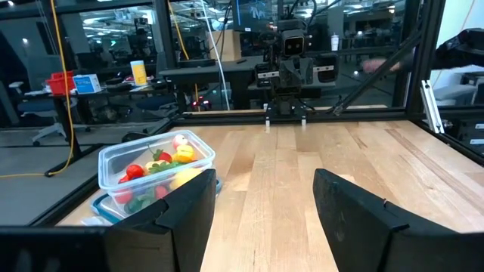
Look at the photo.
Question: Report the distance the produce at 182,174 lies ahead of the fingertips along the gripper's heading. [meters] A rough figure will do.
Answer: Roughly 0.22 meters.

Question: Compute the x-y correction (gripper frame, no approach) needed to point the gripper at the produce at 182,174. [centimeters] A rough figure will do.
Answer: It's 10 centimeters left and 12 centimeters down.

